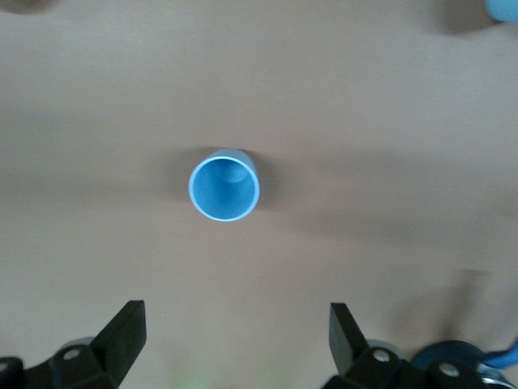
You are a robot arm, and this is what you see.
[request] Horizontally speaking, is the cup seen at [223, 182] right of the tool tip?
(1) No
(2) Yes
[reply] (1) No
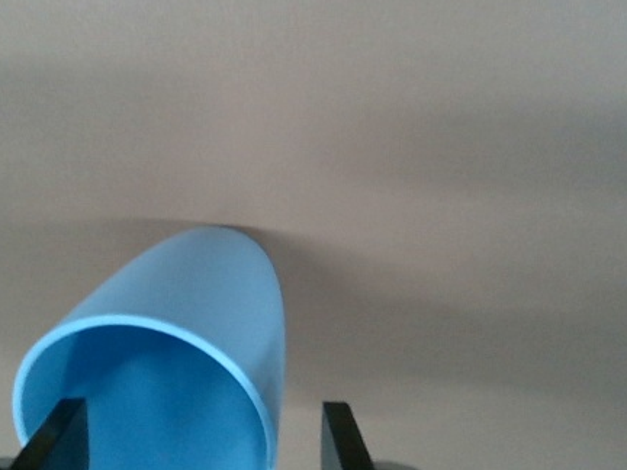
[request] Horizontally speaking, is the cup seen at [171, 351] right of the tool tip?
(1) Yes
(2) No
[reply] (2) No
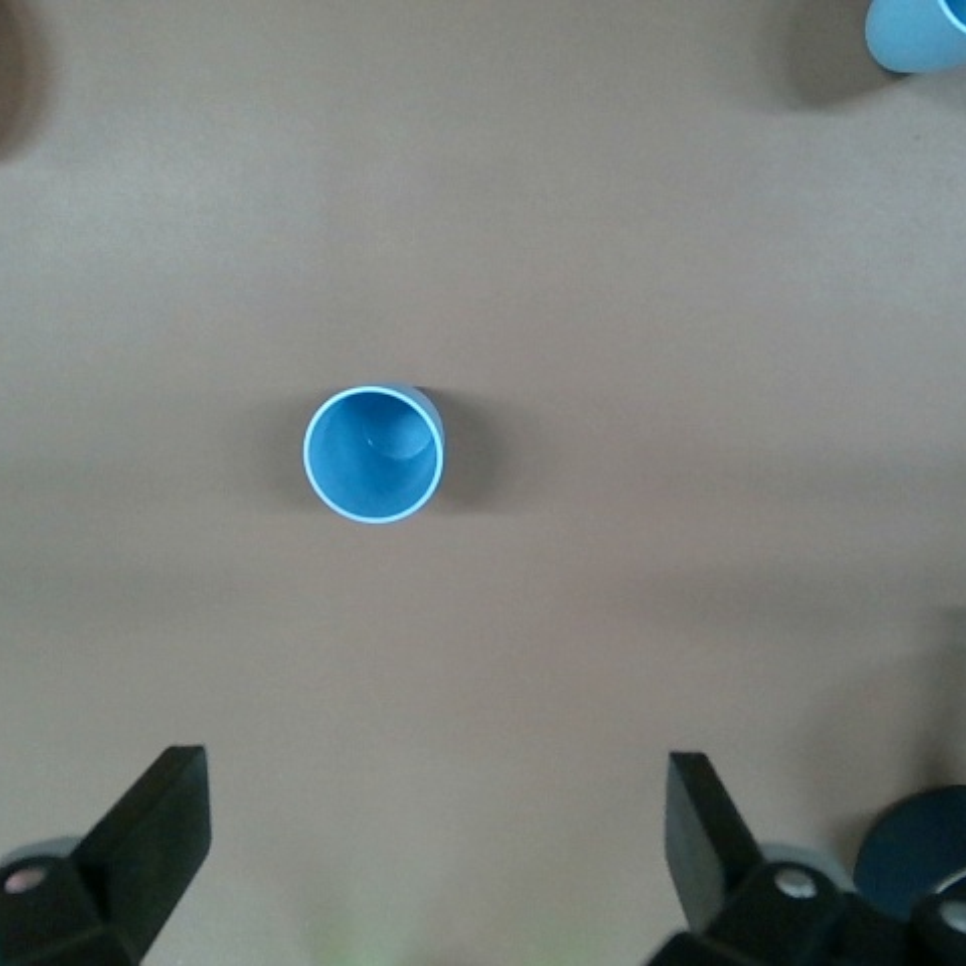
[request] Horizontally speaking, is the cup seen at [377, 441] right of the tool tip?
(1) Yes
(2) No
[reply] (2) No
